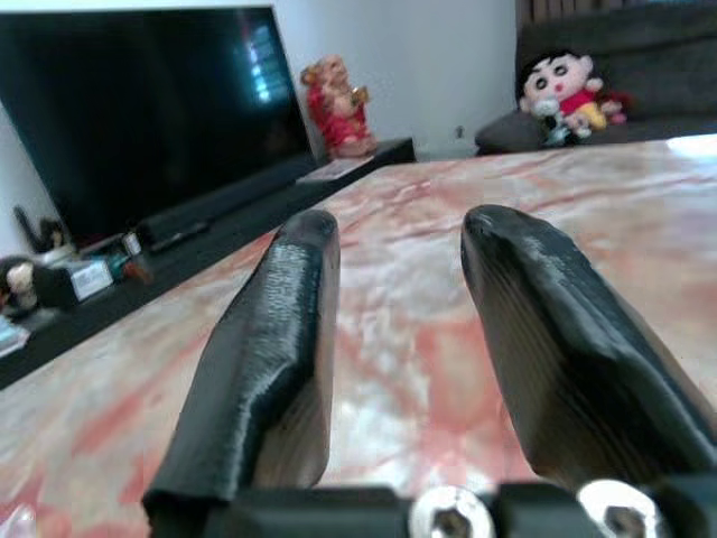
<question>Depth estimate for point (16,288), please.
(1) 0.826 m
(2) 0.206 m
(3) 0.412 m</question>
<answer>(1)</answer>
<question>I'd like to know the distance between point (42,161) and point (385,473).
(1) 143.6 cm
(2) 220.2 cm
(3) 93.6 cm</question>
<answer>(3)</answer>
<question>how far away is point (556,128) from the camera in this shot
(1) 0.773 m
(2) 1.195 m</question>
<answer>(2)</answer>
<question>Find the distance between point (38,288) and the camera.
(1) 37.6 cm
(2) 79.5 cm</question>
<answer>(2)</answer>
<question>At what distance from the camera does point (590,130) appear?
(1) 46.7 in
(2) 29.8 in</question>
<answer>(1)</answer>
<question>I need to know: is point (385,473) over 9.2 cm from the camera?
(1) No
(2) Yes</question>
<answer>(2)</answer>
